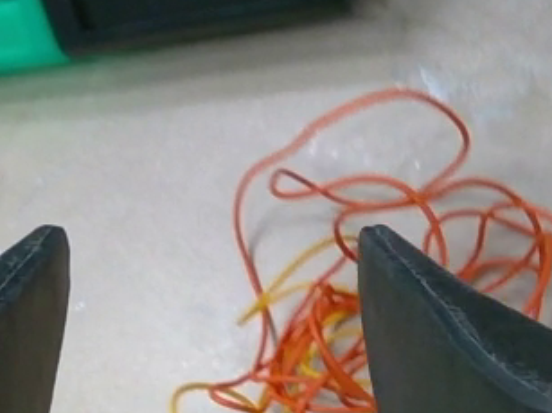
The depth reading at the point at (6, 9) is 306 millimetres.
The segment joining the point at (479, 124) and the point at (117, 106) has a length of 150 millimetres.
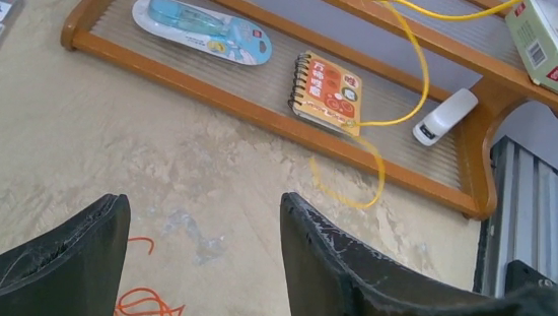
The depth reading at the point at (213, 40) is 490 millimetres.
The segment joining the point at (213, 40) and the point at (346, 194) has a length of 226 millimetres.
